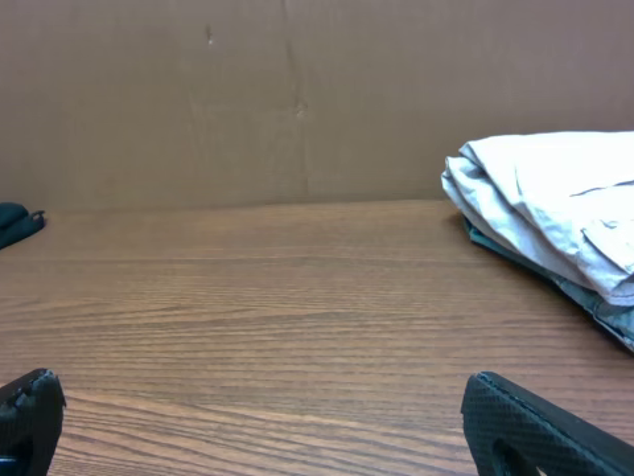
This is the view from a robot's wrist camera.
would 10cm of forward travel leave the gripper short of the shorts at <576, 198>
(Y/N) Y
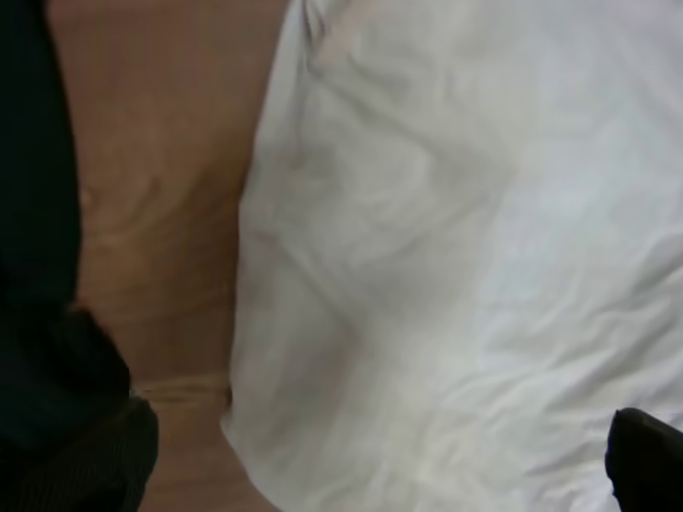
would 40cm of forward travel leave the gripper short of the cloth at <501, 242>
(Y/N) N
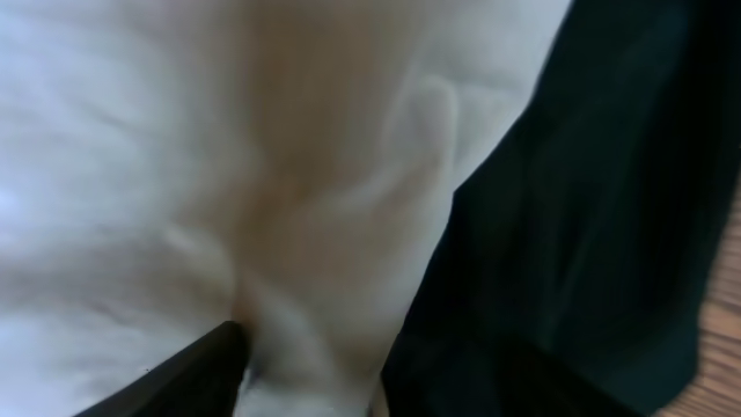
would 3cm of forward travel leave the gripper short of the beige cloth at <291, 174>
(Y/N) N
